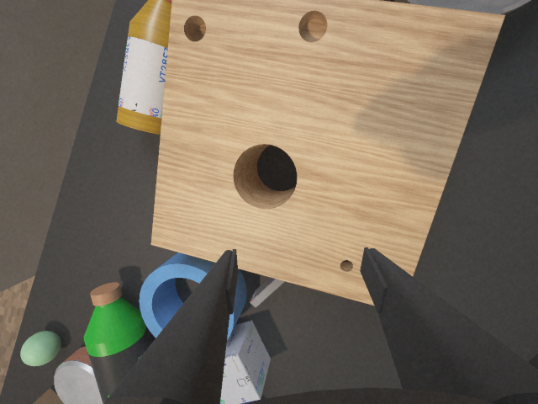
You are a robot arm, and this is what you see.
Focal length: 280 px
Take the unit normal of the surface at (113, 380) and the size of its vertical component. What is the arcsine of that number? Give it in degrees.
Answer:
72
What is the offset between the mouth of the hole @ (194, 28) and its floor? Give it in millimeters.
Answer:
16
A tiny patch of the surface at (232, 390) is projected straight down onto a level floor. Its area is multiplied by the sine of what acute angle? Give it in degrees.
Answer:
90
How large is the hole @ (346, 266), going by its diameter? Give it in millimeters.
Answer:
10
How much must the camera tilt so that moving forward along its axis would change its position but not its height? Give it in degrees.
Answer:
73
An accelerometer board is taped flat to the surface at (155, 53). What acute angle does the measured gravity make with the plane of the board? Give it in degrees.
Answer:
61
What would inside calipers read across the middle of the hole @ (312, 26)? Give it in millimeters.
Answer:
19
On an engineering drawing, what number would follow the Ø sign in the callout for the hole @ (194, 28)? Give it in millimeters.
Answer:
17
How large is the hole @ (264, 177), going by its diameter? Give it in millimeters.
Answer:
49
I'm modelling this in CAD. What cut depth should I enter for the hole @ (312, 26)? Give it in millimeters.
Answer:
14
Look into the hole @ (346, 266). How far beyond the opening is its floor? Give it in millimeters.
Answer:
17
